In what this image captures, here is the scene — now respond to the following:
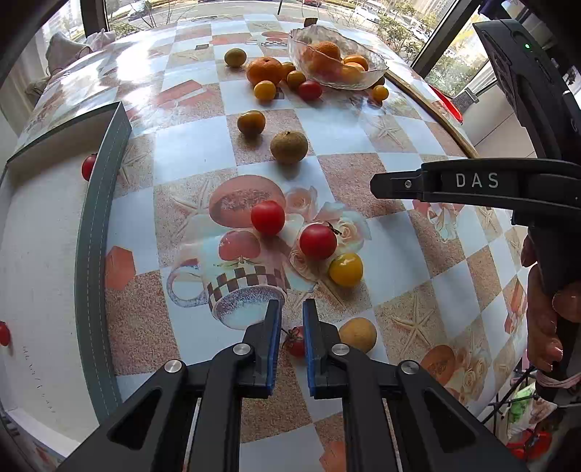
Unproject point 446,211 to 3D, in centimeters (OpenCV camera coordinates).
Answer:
(16.2, -3.9, 19.4)

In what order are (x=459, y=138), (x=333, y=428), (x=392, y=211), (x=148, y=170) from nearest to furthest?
(x=333, y=428) → (x=148, y=170) → (x=392, y=211) → (x=459, y=138)

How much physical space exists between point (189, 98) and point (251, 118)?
89mm

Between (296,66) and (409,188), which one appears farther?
(296,66)

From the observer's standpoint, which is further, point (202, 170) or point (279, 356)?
point (202, 170)

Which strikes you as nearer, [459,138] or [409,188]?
[409,188]

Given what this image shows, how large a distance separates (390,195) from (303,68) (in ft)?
0.585

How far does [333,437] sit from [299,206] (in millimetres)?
169

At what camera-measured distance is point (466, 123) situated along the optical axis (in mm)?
1037

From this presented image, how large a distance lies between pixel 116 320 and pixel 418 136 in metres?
0.352

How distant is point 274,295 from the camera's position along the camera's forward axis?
137 mm

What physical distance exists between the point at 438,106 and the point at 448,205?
9.24 inches

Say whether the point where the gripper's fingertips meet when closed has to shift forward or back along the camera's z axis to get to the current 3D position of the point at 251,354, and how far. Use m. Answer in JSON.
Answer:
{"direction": "back", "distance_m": 0.060}

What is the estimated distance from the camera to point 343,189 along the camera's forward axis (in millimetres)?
171

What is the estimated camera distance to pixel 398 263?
0.162m

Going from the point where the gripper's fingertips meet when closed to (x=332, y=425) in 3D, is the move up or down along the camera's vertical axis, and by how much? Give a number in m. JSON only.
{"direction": "down", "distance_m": 0.086}

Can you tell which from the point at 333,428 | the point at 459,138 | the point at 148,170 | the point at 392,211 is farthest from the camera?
the point at 459,138

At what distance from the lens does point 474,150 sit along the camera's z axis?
0.794ft

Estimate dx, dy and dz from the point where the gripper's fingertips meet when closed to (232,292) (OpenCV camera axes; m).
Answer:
(-0.036, -0.007, 0.002)

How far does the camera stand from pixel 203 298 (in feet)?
0.417

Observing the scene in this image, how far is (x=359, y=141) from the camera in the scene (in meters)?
0.193

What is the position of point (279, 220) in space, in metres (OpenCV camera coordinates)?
(-0.008, -0.017, 0.137)

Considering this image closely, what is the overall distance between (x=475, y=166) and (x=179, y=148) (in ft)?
0.662

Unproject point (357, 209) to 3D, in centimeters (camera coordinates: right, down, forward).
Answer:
(5.0, -3.0, 16.8)

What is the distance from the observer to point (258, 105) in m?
0.183

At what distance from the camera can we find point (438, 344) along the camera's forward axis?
0.149 meters

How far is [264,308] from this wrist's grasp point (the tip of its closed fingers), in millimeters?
18
